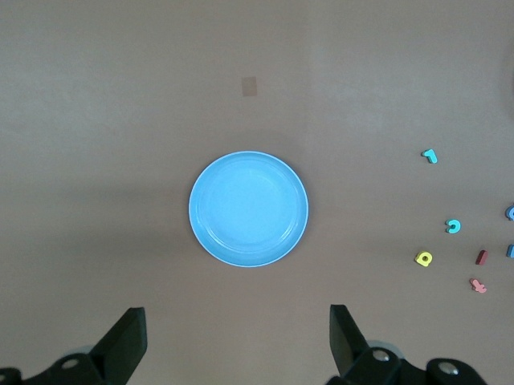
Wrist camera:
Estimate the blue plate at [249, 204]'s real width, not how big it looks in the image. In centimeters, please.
Looks like 19.8 centimeters.

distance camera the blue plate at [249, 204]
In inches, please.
The camera is 21.1 inches from the blue plate at [249, 204].

